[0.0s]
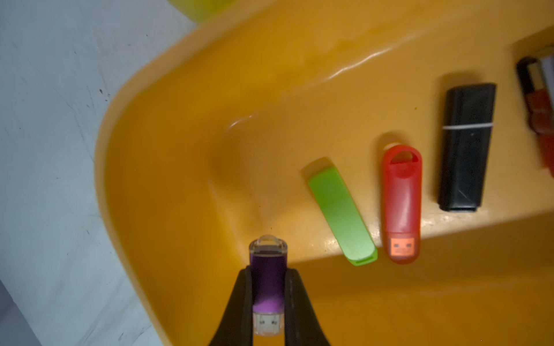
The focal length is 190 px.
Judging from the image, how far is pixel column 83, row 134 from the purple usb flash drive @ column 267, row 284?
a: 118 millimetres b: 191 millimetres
b
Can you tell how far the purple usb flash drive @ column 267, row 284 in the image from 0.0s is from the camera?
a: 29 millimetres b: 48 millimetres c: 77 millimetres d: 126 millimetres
c
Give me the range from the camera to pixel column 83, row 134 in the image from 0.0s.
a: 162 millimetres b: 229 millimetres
a
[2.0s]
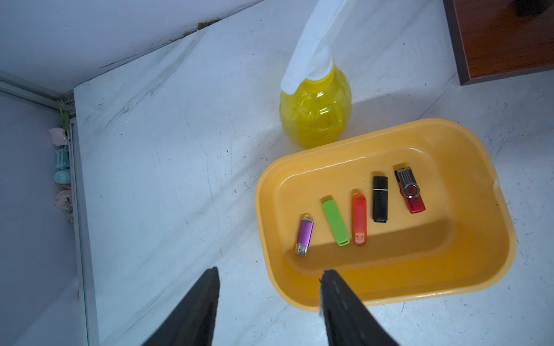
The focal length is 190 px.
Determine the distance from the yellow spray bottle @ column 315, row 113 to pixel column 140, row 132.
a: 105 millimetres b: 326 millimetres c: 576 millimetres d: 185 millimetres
b
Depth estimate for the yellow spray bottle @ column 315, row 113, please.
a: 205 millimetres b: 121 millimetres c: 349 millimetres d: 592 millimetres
a
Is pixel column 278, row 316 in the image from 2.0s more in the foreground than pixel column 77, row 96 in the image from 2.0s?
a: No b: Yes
b
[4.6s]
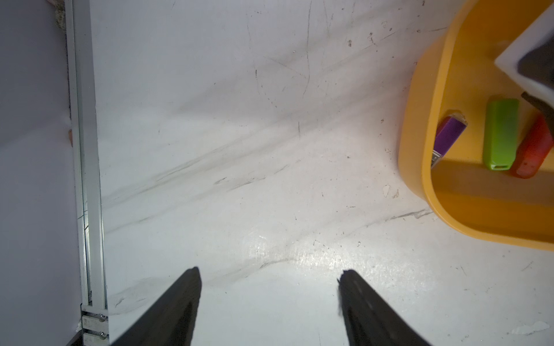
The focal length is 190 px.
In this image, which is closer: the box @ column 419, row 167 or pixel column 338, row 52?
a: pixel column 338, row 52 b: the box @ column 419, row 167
b
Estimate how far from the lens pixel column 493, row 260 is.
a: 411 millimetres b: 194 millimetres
b
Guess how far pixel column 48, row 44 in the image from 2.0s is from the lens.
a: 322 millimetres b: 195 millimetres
a
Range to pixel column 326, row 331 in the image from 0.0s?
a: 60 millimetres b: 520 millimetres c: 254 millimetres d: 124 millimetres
d
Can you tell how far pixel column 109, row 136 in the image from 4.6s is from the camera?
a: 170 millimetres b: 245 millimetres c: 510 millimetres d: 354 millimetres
b
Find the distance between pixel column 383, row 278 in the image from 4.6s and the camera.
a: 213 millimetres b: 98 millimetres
a
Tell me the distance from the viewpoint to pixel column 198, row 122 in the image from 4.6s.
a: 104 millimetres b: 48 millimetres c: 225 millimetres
c
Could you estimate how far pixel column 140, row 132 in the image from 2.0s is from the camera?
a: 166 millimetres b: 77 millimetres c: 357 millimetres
c
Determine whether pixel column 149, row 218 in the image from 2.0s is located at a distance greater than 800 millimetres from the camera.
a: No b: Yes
a
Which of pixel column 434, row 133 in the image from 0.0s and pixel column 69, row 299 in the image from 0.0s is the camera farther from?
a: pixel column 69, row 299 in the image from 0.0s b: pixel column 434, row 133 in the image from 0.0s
a
